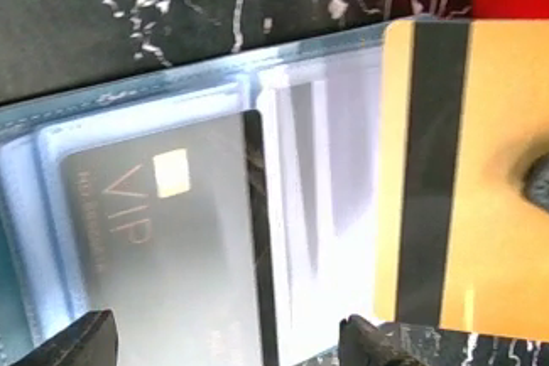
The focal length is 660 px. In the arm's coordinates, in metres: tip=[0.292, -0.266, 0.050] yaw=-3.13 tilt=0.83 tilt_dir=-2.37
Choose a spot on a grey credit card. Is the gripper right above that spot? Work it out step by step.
Grey credit card: pixel (168, 206)
Where the gripper would land: (161, 291)
Gap right in the picture: about 0.002 m
Gap up in the picture: about 0.022 m
Picture right, in the arm's axes = (cos(yaw), sin(yaw)) = (cos(-3.13), sin(-3.13)) = (-1.000, -0.012)
Picture up, in the arm's axes = (-sin(yaw), cos(yaw)) = (0.012, -1.000)
Move = gap right * picture right + gap up * picture up = 0.002 * (-1.000, -0.012) + 0.022 * (0.012, -1.000) = (-0.002, -0.022) m
Target = tip + move = (0.292, -0.266) + (-0.002, -0.022) = (0.290, -0.288) m
Distance to move = sqrt((-0.002)^2 + (-0.022)^2) = 0.022 m
Lined up (within 0.02 m)? 0.022 >= 0.02, so no
